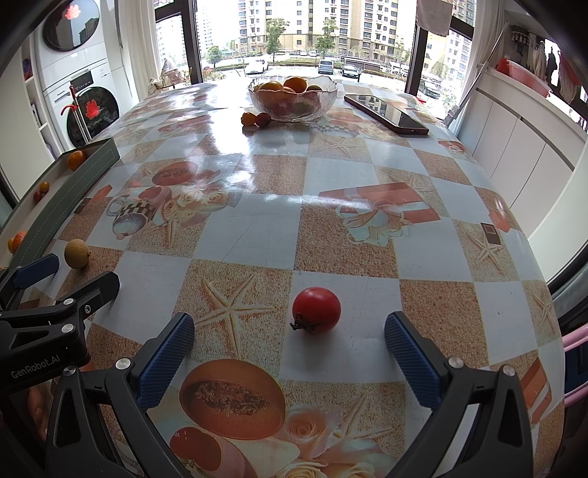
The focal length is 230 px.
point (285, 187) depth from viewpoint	17.6 cm
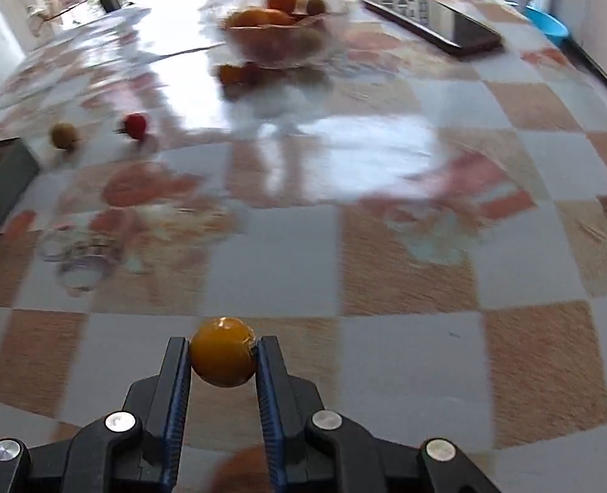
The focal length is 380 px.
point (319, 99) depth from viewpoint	26.2 cm
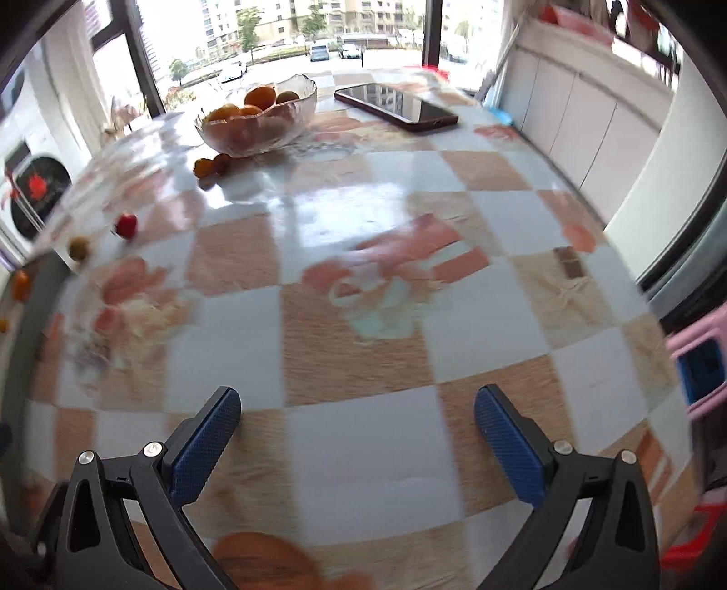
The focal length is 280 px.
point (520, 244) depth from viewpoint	15.3 cm
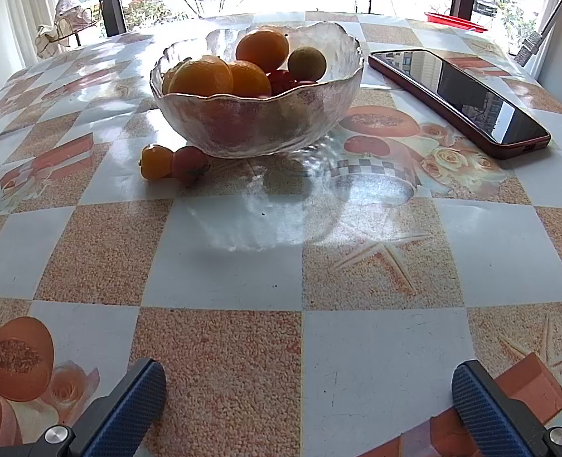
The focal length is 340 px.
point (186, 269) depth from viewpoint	14.1 cm
